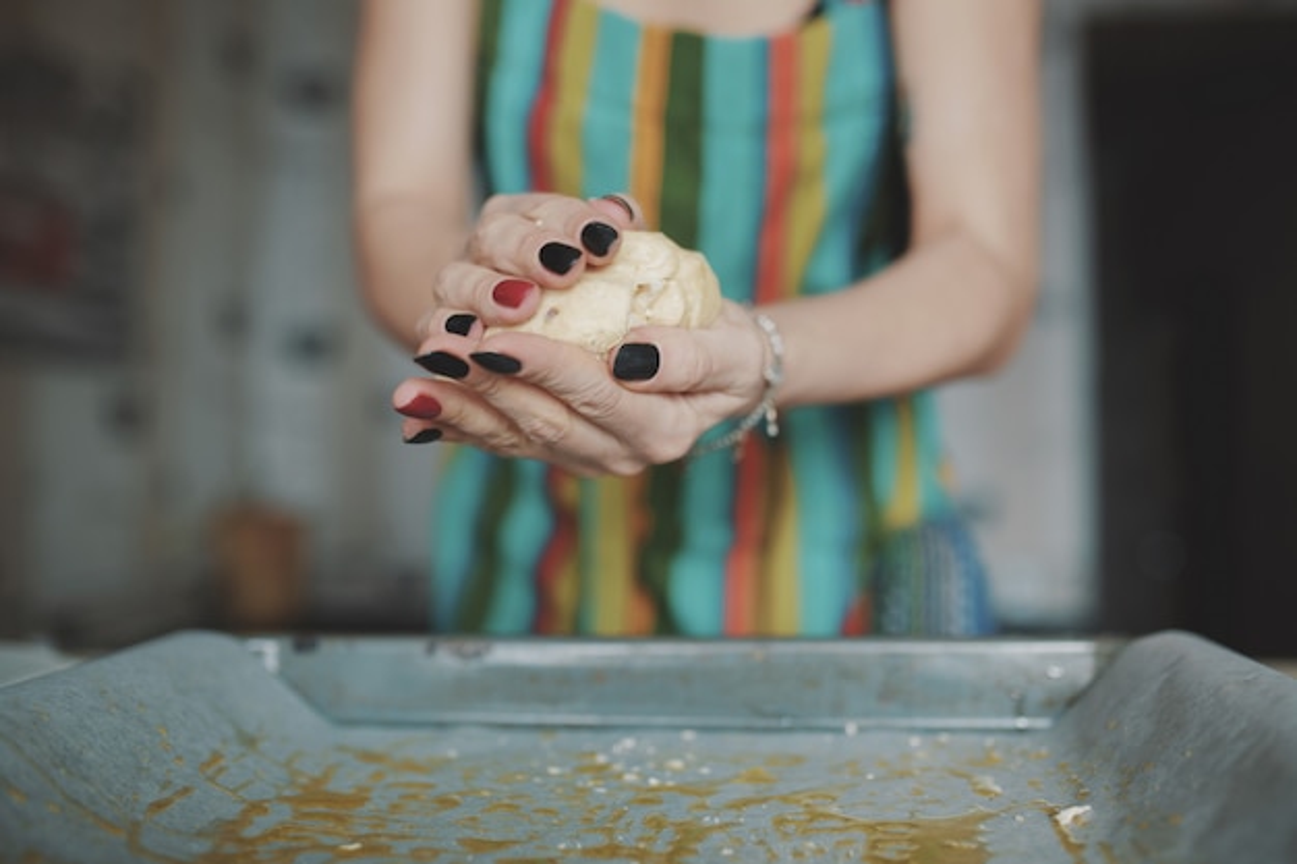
How far do you reckon the point at (939, 131) is from the ball of dough at pixel (630, 295)? Round it. Use a full sentence.
The vector from the point at (939, 131) to the ball of dough at pixel (630, 295) has a length of 24 centimeters.
How far do you reckon the silver bracelet at pixel (761, 407) is from the point at (558, 583)? Round it. Use a full sentence.
The vector from the silver bracelet at pixel (761, 407) to the point at (558, 583) has a length of 28 centimeters.
How far do you reckon the point at (183, 680) is from the point at (612, 94)? Round it. Use a full sentence.
The vector from the point at (183, 680) to the point at (612, 94) has a length of 38 centimeters.
